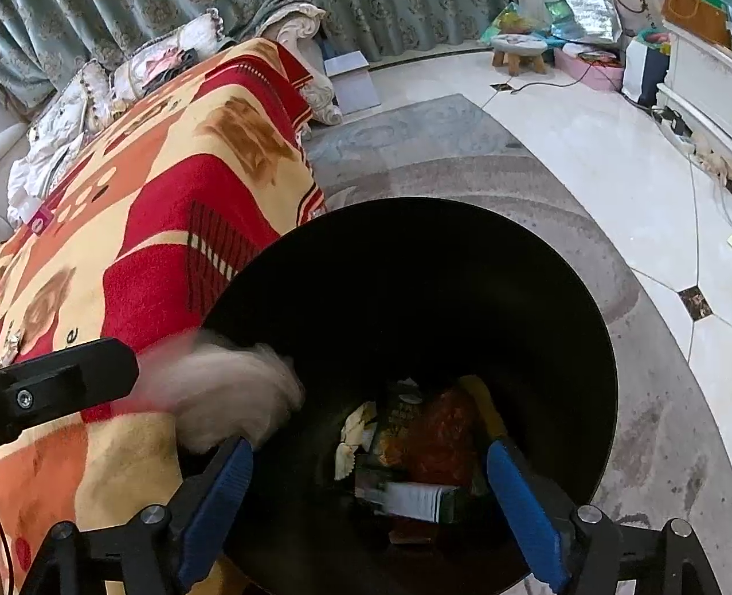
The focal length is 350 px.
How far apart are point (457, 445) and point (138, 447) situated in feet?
0.712

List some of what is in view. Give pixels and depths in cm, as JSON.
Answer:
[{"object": "crumpled tissue", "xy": [224, 394], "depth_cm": 15.9}, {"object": "black bin", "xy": [562, 285], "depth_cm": 14.5}, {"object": "green-and-white box", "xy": [413, 501], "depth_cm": 21.7}]

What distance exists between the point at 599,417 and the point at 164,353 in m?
0.207

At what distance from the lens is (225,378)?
0.517 feet

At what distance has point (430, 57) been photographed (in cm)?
159.8

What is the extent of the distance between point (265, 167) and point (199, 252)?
22.7 centimetres

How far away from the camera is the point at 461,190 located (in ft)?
2.867

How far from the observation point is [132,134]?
0.507 m

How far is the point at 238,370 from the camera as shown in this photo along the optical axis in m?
0.161

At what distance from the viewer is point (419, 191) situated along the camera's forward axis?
35.66 inches

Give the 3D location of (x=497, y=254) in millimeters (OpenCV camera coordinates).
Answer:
(70, -24, 179)

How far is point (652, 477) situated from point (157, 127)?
1.009 m

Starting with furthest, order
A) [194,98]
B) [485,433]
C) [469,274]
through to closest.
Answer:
1. [194,98]
2. [485,433]
3. [469,274]

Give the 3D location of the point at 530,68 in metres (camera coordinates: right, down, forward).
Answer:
(0.747, -1.100, 1.266)

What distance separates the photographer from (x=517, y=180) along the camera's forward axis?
852 millimetres

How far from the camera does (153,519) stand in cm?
5.9

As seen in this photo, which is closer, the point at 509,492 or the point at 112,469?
the point at 509,492

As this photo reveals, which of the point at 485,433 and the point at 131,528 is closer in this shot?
the point at 131,528
